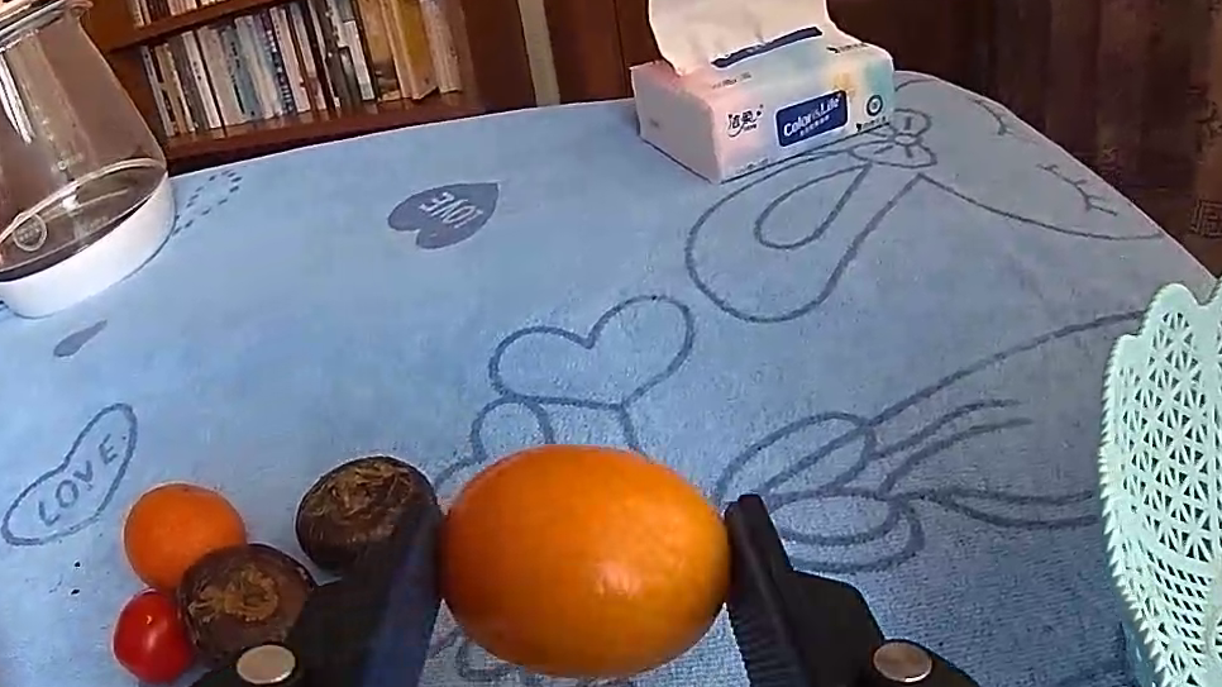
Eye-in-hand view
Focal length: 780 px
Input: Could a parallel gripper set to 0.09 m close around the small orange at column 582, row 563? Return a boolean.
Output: True
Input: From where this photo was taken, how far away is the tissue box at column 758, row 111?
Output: That's 15.1 in.
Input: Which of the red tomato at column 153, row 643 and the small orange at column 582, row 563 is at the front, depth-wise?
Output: Should be the small orange.
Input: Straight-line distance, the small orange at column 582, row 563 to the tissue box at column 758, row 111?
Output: They're about 13.0 in apart.
